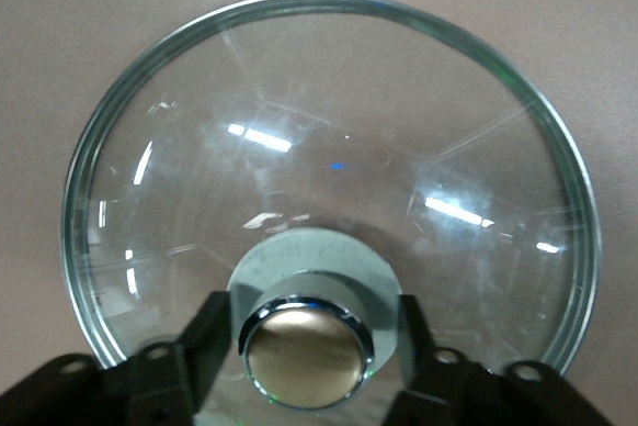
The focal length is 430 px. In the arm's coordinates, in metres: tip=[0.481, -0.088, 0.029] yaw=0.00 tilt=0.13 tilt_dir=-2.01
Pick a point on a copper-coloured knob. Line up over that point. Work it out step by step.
Copper-coloured knob: pixel (304, 352)
Spot straight below the gripper: (313, 328)
Gap right in the picture ≈ 0.000 m
Gap up in the picture ≈ 0.006 m, after correcting for the viewing angle (in raw pixels, the point is below the landing spot)
Picture right, in the arm's axes = (cos(yaw), sin(yaw)) = (cos(0.00), sin(0.00)) = (1.000, 0.000)
Picture up, in the arm's axes = (-sin(yaw), cos(yaw)) = (0.000, 1.000)
Move = gap right × picture right + gap up × picture up = 0.000 × (1.000, 0.000) + 0.006 × (0.000, 1.000) = (0.000, 0.006) m
Target = tip + move = (0.481, -0.088) + (0.000, 0.006) = (0.481, -0.082) m
Length of the move = √(0.000² + 0.006²) = 0.006 m
Already lined up (within 0.02 m)? 0.006 < 0.02, so yes
